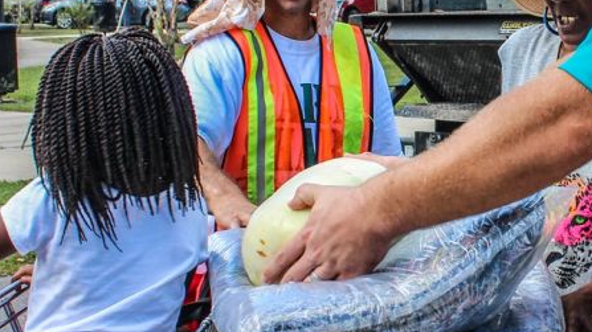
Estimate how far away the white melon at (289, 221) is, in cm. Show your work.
Edge pixels: (247, 277), (374, 160)
True size ≈ 25.0 cm
Apparent size = √((374 − 247)² + (277 − 160)²) = 173 px
Focal length ≈ 1250 px
Distance = focal length × true size / apparent size = 1250 × 25.0 / 173 = 180.6 cm
